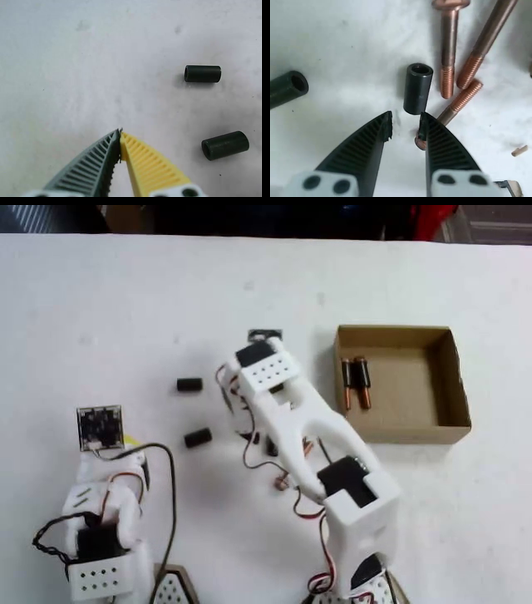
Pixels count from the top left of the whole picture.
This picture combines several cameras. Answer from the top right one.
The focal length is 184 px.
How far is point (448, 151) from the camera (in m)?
0.10
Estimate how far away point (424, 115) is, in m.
0.13
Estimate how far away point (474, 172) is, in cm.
8.0
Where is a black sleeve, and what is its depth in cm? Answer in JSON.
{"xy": [417, 88], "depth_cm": 13.4}
